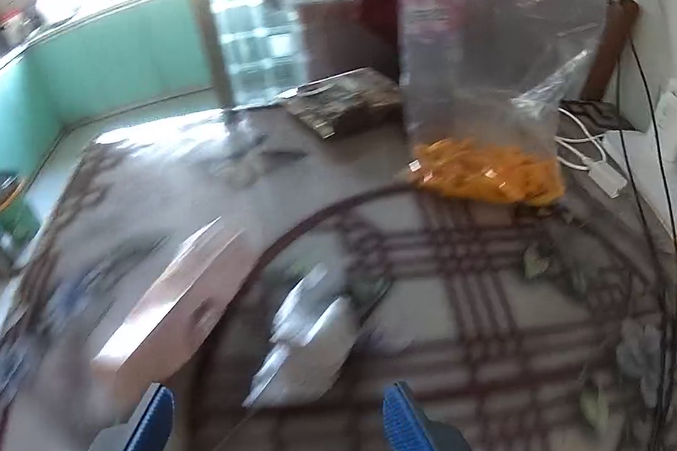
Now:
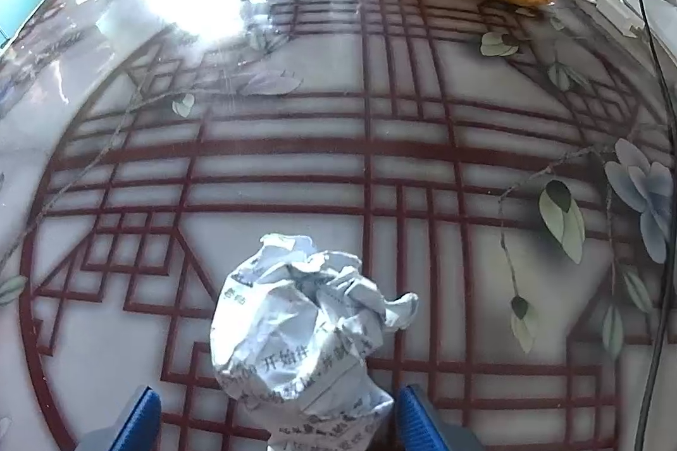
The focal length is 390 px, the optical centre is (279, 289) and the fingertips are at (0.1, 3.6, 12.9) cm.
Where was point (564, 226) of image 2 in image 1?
[596, 411]
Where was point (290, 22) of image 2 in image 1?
[382, 262]
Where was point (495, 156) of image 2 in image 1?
[553, 374]
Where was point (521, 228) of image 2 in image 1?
[572, 424]
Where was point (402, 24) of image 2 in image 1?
[468, 256]
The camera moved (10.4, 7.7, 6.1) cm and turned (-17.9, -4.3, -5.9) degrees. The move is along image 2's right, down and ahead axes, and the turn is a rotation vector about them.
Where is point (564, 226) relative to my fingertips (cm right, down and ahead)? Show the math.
In image 1: (596, 411)
Lens distortion: too large to triangulate
Depth by eye ≈ 14.4 cm
Right of the camera ≈ 13.3 cm
Down from the camera ≈ -2.9 cm
Offset = (right, down, depth) − fingertips = (13.3, -2.9, 14.4) − (0.1, 3.6, 12.9) = (13.2, -6.5, 1.5) cm
Between the fingers? no
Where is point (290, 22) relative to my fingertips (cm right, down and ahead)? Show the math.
In image 1: (382, 262)
Lens distortion: noticeable, but triangulation still works here
Corrected for the turn = (382, 262) rotated by (17.9, 4.3, 5.9) degrees = (432, 144)
Shift in x = 432 − 290 = 142 px
Pixels from centre = 432 − 279 = 153 px
Depth = (focal length × move right − pixels from centre × move ahead) / shift = (390 × 10.4 − 153 × 6.1) / 142 = (4056 − 933.3) / 142 = 3122.7 / 142 = 22.0 cm
Right of the camera ≈ 0.7 cm
Down from the camera ≈ -18.1 cm
Offset = (right, down, depth) − fingertips = (0.7, -18.1, 22.0) − (0.1, 3.6, 12.9) = (0.6, -21.7, 9.1) cm
Between the fingers? no
